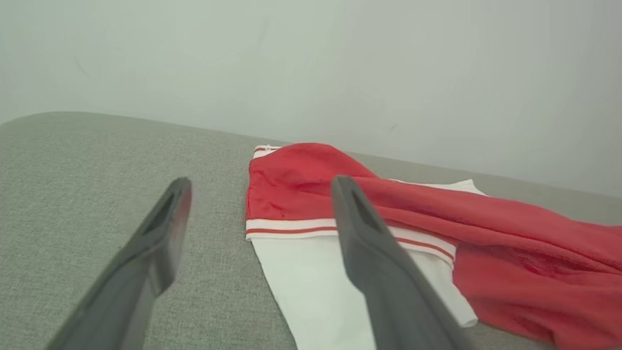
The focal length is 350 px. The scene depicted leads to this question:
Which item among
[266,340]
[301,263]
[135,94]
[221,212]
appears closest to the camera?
[266,340]

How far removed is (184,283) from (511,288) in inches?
9.06

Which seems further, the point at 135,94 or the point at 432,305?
the point at 135,94

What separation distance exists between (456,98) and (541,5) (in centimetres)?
19.0

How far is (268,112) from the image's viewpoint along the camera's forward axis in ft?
2.07

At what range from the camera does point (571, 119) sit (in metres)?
0.71

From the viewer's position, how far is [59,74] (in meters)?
0.55

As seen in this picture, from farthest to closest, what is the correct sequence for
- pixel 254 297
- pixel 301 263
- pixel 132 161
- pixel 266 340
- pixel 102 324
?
pixel 132 161, pixel 301 263, pixel 254 297, pixel 266 340, pixel 102 324

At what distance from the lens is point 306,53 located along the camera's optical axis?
23.36 inches

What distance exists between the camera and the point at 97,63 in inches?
21.65

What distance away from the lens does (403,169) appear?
48.2 centimetres

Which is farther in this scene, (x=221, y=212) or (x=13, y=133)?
(x=13, y=133)

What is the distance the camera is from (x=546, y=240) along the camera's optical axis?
29.9cm

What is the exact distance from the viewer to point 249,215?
281mm

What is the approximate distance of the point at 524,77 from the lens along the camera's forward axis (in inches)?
26.00

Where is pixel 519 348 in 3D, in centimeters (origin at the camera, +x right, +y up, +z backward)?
(14.5, -12.1, -25.4)

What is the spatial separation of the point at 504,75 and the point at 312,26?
0.35 m

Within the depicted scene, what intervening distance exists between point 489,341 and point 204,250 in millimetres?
213

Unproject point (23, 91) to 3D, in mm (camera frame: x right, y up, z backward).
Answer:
(-534, 158, -552)

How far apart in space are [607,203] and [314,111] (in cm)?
46.3

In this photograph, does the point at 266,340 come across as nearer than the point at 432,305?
No

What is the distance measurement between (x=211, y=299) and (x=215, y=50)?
18.58 inches

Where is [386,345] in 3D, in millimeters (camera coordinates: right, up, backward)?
(15, -35, -73)
